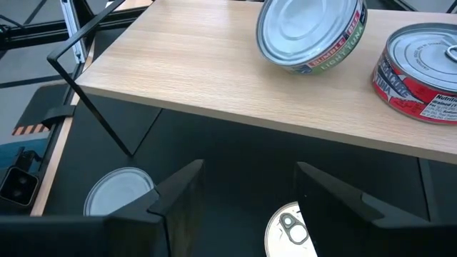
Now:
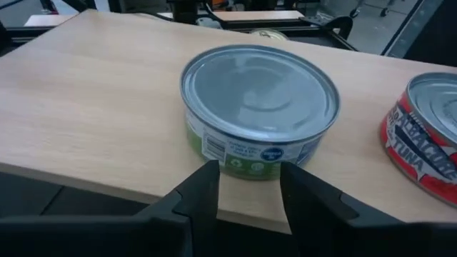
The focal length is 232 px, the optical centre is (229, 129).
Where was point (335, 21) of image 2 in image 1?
out of view
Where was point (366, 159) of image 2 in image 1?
[355, 90]
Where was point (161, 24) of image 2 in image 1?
[214, 2]
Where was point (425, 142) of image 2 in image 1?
[391, 74]
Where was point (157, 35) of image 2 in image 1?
[211, 11]
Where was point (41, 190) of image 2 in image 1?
[137, 128]
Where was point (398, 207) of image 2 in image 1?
[368, 117]
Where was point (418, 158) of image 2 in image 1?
[388, 86]
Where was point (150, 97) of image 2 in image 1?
[210, 56]
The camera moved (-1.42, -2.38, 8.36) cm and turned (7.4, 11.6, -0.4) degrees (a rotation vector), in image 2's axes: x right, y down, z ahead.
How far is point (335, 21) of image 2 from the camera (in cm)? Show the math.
Match in image 1: out of view, so can't triangulate
Estimated depth: about 60.4 cm
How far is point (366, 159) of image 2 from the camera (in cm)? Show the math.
Match in image 1: (355, 90)
Lens distortion: small
With the camera's turn undone = (355, 90) rotated by (-7.4, -11.6, 0.4) degrees = (299, 123)
Shift in x = 299 - 366 = -67 px
Pixels from centre = 299 - 229 = 70 px
Depth = (focal length * move right - pixels from centre * move ahead) / shift = (232 * (-1.42) - 70 * 8.36) / (-67) = (-329.44 - 585.2) / (-67) = -914.64 / (-67) = 13.7 cm
